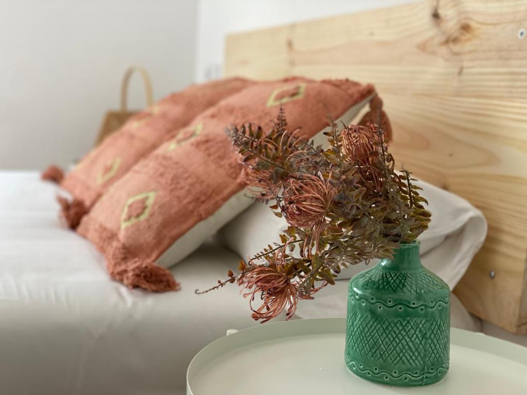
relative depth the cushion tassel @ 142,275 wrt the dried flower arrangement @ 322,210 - 0.3 metres
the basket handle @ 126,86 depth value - 2.8 metres
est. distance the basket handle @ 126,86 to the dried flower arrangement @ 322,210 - 2.0 metres
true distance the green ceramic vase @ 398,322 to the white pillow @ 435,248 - 0.3 metres
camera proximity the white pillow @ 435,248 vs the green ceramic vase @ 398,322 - the green ceramic vase
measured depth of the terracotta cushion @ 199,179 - 1.4 metres
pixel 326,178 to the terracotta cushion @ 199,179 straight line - 0.4 metres
